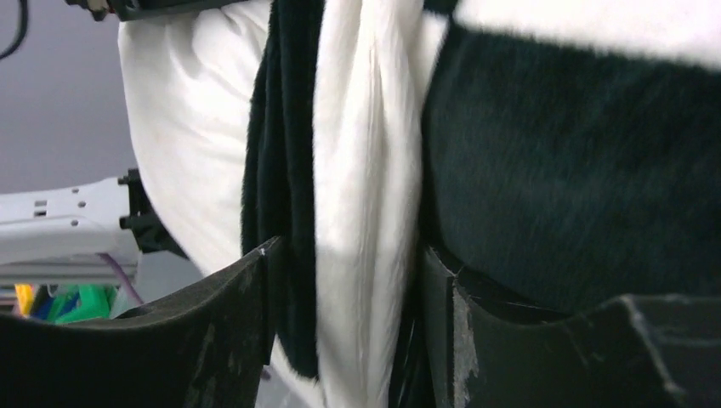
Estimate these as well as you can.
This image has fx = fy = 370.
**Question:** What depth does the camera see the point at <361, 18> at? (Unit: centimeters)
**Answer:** It's 12.9 cm away.

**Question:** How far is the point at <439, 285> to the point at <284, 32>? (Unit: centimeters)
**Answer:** Looks like 10.9 cm.

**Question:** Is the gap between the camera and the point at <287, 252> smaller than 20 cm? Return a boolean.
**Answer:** True

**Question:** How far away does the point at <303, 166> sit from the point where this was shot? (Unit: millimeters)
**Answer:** Estimated at 141 mm.

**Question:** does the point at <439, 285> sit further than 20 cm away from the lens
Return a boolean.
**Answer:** False

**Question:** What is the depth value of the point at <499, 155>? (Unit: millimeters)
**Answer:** Somewhere near 106 mm.

